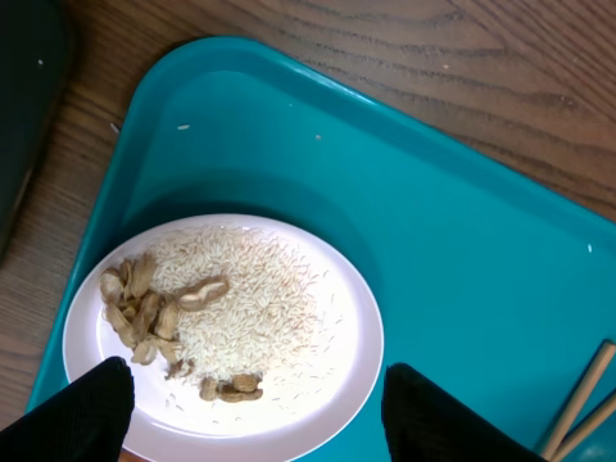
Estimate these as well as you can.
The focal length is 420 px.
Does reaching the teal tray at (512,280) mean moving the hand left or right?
Confirmed: right.
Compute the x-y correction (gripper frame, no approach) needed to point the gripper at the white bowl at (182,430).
You'd move 2 in to the left and 7 in down.
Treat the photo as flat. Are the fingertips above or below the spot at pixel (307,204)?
The fingertips appear below the spot at pixel (307,204) in the photo.
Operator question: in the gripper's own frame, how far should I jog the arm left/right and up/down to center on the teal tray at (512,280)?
The sideways and vertical offset from the gripper's axis to the teal tray at (512,280) is 6 in to the right and 3 in down.
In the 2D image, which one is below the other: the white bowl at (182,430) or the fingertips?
The white bowl at (182,430) appears below the fingertips in the 2D image.
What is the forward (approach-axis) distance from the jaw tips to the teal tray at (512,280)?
Something like 6 in.
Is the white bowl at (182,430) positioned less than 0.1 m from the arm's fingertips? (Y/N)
N
